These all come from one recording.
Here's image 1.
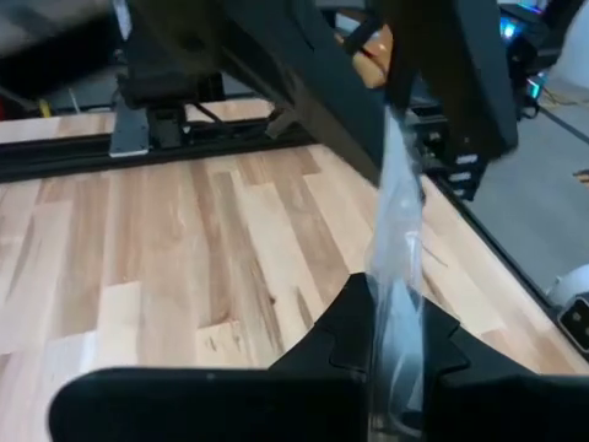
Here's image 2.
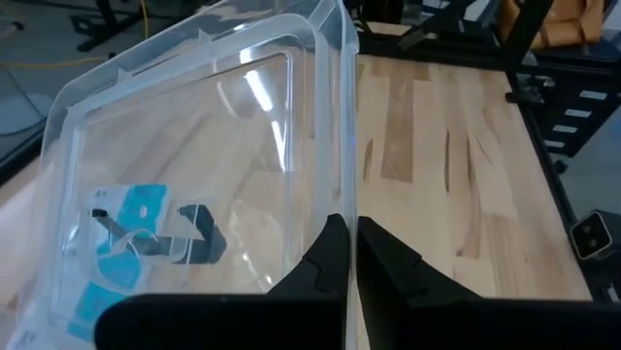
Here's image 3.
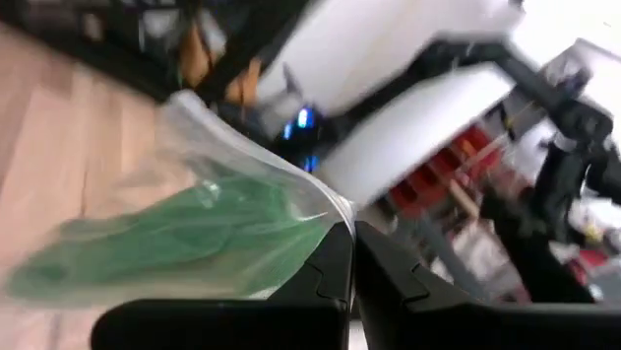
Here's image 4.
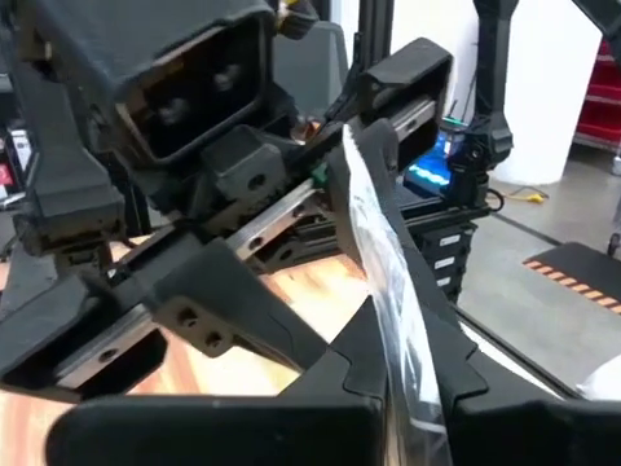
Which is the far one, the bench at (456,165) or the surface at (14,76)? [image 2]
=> surface at (14,76)
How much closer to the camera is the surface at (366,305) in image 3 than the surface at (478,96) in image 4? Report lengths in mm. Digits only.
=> 591
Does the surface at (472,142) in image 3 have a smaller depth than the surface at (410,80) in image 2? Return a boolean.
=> False
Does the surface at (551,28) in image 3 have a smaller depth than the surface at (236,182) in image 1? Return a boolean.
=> False
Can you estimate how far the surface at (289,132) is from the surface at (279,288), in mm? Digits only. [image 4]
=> 412
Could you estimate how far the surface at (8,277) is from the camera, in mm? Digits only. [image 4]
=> 516
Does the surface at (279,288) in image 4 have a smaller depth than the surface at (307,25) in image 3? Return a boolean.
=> True
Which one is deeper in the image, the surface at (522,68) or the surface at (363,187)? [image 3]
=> surface at (363,187)
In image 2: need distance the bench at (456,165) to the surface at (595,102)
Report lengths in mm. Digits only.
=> 432
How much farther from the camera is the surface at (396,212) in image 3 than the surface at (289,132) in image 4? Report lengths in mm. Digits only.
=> 3551
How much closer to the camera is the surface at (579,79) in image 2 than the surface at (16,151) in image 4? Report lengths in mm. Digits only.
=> 2360
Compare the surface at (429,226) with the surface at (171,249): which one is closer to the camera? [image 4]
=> surface at (171,249)
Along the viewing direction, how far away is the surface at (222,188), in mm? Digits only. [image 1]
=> 573
